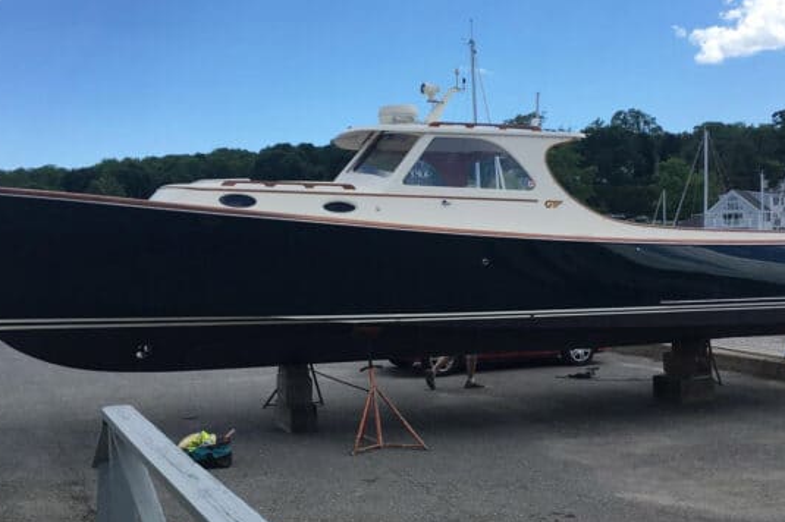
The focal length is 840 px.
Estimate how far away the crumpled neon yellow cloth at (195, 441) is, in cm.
622.7
